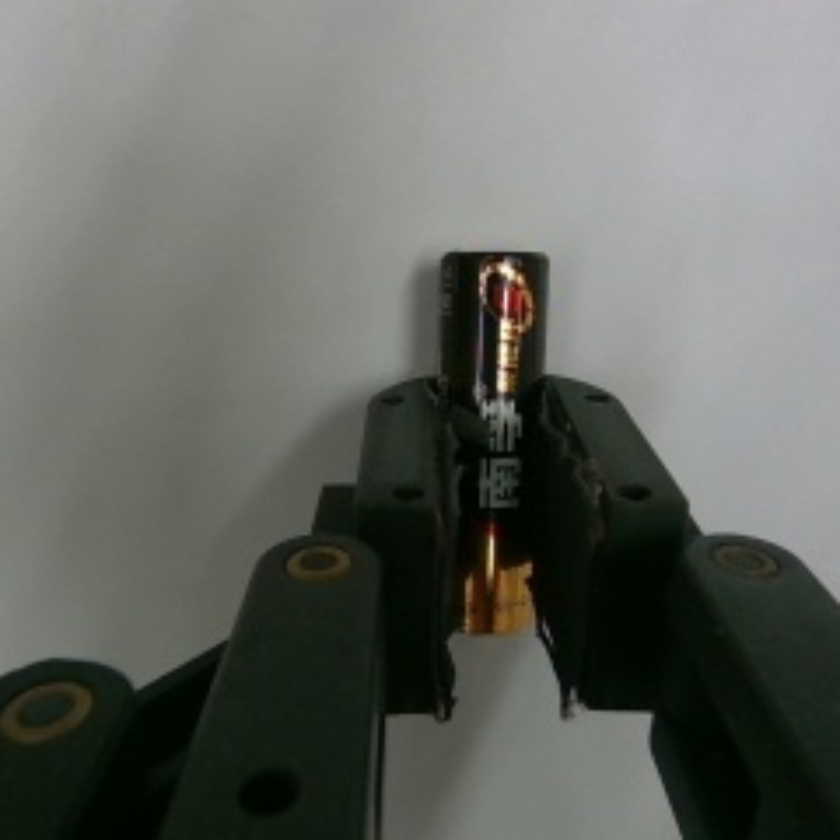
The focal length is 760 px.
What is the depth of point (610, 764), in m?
0.119
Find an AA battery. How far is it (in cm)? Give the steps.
Location: (495, 281)
Endpoints: (483, 632), (495, 254)
Size in pixels = sqrt((495 - 483)**2 + (632 - 254)**2) = 378 px
Real size ~ 4.5 cm
Depth = focal length * real size / size in pixels = 760 * 4.5 / 378 = 9.0 cm
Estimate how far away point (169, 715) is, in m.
0.062
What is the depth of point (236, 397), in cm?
10.9
